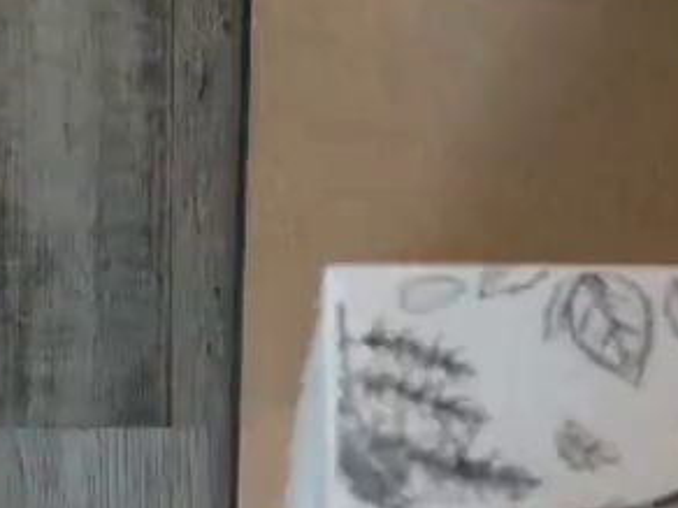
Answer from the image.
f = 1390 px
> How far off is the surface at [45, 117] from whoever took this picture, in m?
Close to 0.379 metres.
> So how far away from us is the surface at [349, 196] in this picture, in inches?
Roughly 12.1 inches.
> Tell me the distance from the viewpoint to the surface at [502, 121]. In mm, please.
I'd estimate 312 millimetres.
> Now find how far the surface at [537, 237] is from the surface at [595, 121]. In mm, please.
Just about 29 millimetres.
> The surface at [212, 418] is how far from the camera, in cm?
The depth is 36.8 centimetres.
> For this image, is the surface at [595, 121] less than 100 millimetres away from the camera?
No.
